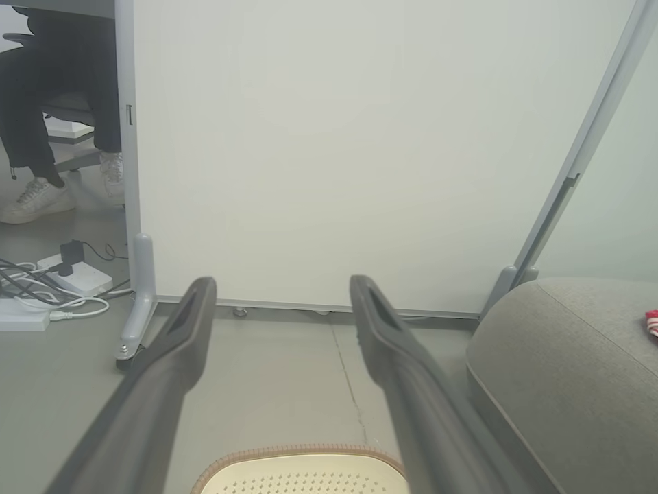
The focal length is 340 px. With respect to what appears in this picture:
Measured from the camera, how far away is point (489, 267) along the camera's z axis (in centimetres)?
94.1

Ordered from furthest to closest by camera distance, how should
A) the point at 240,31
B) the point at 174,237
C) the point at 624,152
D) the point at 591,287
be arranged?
1. the point at 624,152
2. the point at 174,237
3. the point at 591,287
4. the point at 240,31

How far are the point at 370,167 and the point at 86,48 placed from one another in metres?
0.973

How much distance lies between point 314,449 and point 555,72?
0.825m

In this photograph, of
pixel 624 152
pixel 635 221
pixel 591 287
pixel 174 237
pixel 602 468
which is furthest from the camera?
pixel 635 221

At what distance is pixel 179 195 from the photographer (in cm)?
65.4

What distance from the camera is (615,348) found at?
1.621 feet

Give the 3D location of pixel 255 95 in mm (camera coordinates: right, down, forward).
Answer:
(-134, -277, 594)

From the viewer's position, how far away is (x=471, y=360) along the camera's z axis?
72.1 cm

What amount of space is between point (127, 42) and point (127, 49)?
0.011 metres

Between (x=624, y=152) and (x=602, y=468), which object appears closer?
(x=602, y=468)

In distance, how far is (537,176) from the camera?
32.67 inches

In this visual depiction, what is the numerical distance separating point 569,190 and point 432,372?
985 millimetres

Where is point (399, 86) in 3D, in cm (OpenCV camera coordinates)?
(13.3, -30.7, 64.9)

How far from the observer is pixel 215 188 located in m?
0.666

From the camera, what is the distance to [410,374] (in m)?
0.070

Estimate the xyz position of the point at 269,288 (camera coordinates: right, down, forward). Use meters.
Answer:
(-0.148, 0.103, 0.820)

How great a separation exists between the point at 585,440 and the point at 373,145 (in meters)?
0.577

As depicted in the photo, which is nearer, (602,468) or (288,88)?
(602,468)

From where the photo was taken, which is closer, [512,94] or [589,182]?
[512,94]

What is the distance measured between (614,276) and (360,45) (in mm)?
1010

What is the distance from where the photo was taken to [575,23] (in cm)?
65.8

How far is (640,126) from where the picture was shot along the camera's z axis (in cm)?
81.9
